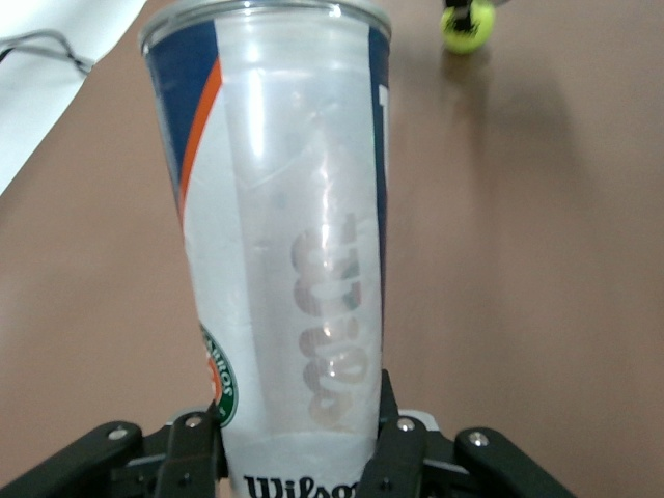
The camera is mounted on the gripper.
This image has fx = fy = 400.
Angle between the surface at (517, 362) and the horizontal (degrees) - 0°
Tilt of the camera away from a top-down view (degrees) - 32°
